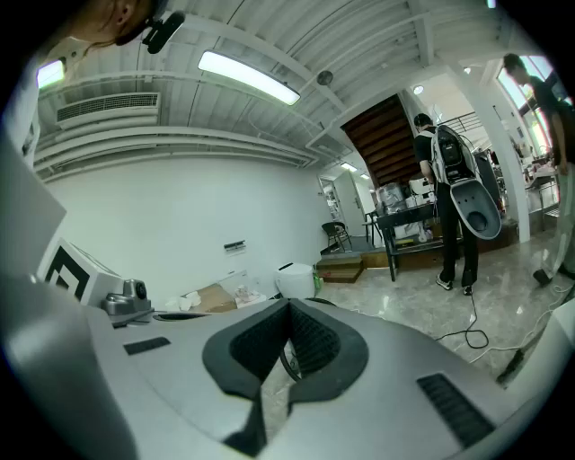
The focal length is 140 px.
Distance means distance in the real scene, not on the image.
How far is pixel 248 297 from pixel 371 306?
1.328 meters

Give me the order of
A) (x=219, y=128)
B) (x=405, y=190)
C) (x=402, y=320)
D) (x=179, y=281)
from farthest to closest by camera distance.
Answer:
(x=405, y=190) → (x=219, y=128) → (x=179, y=281) → (x=402, y=320)

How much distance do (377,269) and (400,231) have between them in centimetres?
86.6

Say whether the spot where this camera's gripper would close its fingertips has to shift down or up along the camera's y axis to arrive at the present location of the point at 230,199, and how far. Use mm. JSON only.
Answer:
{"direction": "up", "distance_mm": 557}

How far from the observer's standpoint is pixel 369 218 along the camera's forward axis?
9.790ft

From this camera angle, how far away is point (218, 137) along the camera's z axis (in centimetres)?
166.3

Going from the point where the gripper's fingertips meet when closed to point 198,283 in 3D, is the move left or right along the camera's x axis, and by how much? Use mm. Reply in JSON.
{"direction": "left", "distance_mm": 1129}

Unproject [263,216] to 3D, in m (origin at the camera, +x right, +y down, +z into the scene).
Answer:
(-0.441, -0.252, 2.275)

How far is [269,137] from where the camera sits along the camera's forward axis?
2.284 metres

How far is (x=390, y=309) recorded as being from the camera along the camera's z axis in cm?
103.9

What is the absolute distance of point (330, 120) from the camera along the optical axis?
209.4cm

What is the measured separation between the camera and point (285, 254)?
239.8 cm

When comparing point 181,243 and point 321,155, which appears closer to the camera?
point 181,243

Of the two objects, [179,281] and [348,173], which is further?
[348,173]

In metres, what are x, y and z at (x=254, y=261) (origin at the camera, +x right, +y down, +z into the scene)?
(-0.529, 0.456, 1.998)

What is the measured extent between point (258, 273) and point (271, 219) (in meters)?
0.943

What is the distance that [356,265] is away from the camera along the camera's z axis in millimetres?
2133

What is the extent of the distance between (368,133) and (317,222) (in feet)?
7.614

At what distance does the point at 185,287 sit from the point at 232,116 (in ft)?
8.013

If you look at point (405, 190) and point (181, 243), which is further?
point (405, 190)

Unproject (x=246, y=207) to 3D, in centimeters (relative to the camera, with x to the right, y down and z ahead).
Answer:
(-69.1, -39.7, 211.2)

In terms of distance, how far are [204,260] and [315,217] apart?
250.3cm

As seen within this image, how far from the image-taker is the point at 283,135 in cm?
236.3

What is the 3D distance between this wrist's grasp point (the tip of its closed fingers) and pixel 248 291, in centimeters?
154.2

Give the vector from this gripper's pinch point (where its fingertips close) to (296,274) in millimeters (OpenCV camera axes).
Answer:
(103, 515, 1655)

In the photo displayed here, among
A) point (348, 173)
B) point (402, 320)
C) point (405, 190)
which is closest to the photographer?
point (402, 320)

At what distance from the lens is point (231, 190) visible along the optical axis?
1.996 meters
